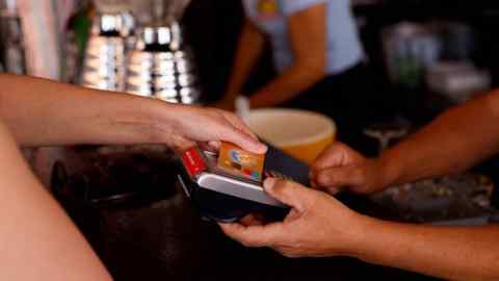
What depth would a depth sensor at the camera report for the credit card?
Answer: Looks like 129cm.
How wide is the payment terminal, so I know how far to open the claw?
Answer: It measures about 9cm.
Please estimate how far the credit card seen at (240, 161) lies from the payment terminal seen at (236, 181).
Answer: Just about 7cm.
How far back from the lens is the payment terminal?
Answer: 122cm from the camera.
